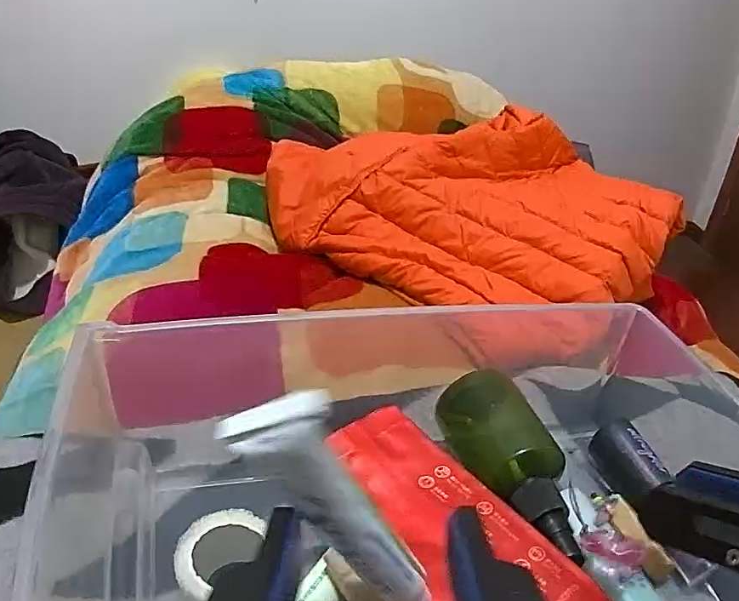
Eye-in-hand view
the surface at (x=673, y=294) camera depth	26.3 in
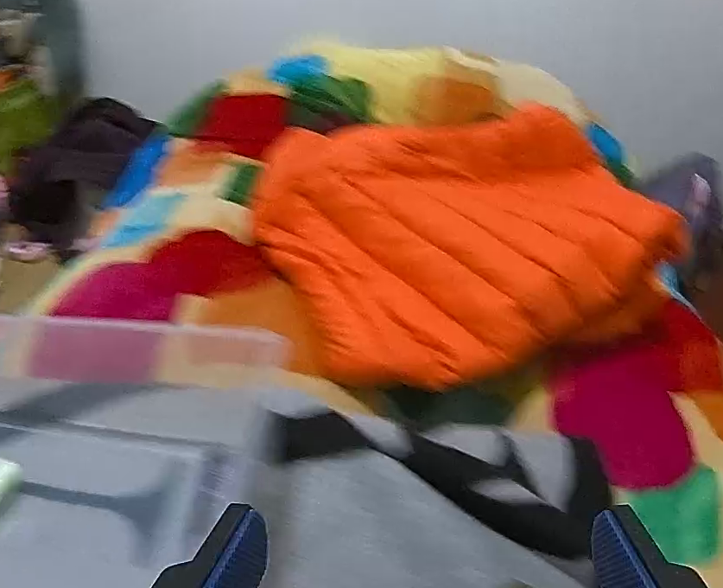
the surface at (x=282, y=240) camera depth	21.5 in
